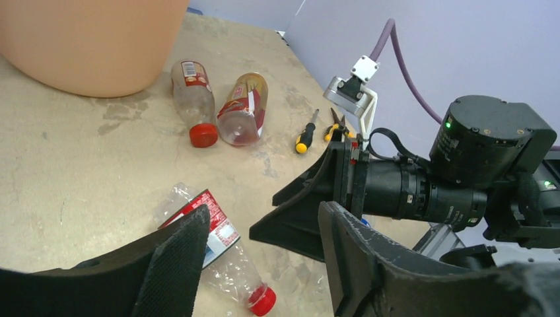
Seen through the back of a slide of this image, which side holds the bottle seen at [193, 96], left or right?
right
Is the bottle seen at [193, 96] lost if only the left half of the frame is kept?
no
